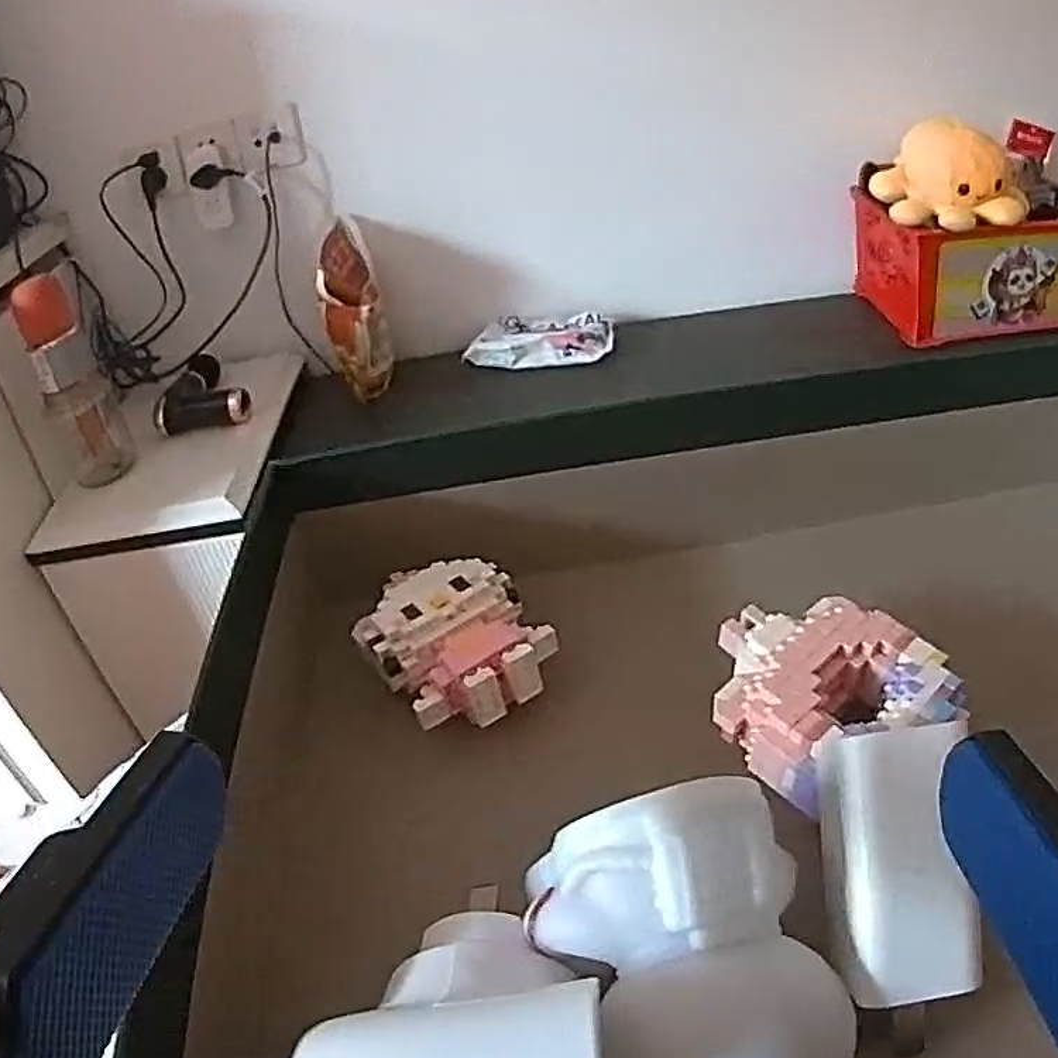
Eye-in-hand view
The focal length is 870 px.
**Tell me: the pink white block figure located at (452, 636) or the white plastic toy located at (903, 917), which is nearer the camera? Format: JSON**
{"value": "white plastic toy"}

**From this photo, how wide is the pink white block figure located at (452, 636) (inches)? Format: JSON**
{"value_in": 1.7}

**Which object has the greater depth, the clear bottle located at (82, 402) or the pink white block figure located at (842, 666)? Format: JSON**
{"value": "clear bottle"}

